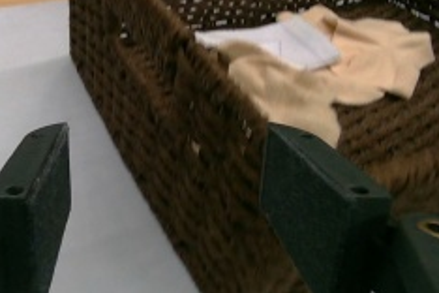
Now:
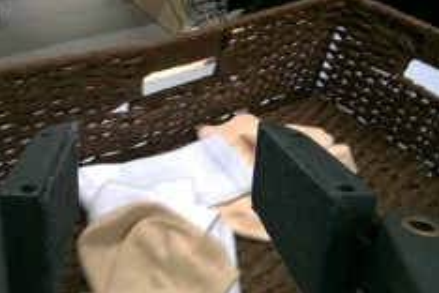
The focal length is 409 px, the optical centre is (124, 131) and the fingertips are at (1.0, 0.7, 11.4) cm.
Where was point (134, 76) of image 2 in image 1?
out of view
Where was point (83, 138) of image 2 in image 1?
[175, 0]
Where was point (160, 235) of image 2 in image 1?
[257, 69]
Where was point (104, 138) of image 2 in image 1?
[194, 3]
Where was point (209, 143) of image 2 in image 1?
[289, 25]
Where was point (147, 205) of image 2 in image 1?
[245, 46]
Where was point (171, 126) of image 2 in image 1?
[252, 8]
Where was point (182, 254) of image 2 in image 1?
[281, 82]
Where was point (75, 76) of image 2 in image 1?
out of view
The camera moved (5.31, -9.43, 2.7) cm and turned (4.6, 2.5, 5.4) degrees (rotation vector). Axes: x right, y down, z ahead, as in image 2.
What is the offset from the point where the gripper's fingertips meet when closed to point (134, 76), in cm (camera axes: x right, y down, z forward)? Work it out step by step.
Same point in image 1: out of view, so can't triangulate
Depth ≈ 32.8 cm
Right of the camera = (x - centre x) * depth / focal length = (134 - 124) * 32.8 / 409 = 0.8 cm
Down from the camera = (y - centre y) * depth / focal length = (76 - 131) * 32.8 / 409 = -4.4 cm
From the fingertips = (right, down, depth) - fingertips = (0.8, -4.4, 32.8) - (1.0, 0.7, 11.4) = (-0.2, -5.1, 21.4) cm
Between the fingers? no
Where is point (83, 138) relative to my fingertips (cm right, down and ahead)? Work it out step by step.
Same point in image 1: (175, 0)
Lens distortion: small
Without the rotation = (175, 0) rotated by (-4.6, -2.5, -5.4) degrees = (145, 33)
Parallax in y = 33 - 138 = -105 px
Pixels from centre = 33 - 131 = -98 px
Depth = (focal length * move down - pixels from centre * move ahead) / parallax = (409 * (-9.43) - (-98) * 2.7) / (-105) = (-3856.87 - (-264.6)) / (-105) = -3592.27 / (-105) = 34.2 cm
Right of the camera = (x - centre x) * depth / focal length = (83 - 124) * 34.2 / 409 = -3.4 cm
Down from the camera = (y - centre y) * depth / focal length = (138 - 131) * 34.2 / 409 = 0.6 cm
From the fingertips = (right, down, depth) - fingertips = (-3.4, 0.6, 34.2) - (1.0, 0.7, 11.4) = (-4.4, -0.1, 22.8) cm
Between the fingers? no
